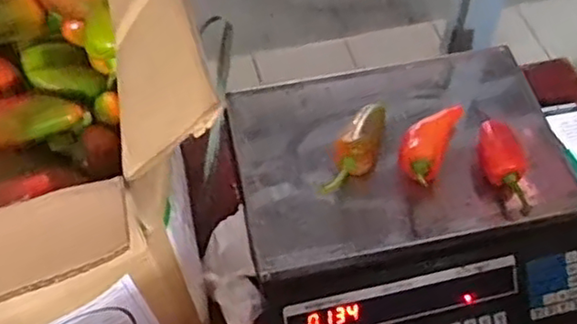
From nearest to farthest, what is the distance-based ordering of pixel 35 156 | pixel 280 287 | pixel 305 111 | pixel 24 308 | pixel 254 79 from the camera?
pixel 24 308
pixel 35 156
pixel 280 287
pixel 305 111
pixel 254 79

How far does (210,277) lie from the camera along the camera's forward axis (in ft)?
2.362

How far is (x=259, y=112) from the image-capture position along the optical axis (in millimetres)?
727

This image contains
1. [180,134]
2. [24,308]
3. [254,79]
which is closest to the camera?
[180,134]

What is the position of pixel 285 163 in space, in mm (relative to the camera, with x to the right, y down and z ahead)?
(-3, 2, 695)

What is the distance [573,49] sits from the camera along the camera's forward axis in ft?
4.998

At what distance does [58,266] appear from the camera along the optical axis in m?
0.387

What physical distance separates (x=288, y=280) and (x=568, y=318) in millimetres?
306

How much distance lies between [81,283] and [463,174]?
39.2cm

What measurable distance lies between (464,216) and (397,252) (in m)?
0.083

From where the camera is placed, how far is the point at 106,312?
50.5 cm

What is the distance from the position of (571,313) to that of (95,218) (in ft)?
1.684

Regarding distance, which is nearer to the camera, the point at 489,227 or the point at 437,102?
the point at 489,227

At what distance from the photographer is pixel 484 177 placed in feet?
2.175

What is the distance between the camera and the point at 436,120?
67.7 cm

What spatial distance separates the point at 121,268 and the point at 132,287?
3.1cm

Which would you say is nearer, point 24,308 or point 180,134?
point 180,134

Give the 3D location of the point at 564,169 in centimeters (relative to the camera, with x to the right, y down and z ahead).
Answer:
(28.7, 0.8, 66.7)

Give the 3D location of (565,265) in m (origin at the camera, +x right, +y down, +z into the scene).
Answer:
(0.288, 0.108, 0.669)

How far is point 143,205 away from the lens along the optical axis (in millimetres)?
443

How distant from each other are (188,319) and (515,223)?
0.333m

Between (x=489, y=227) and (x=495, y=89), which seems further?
(x=495, y=89)

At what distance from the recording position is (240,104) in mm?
732
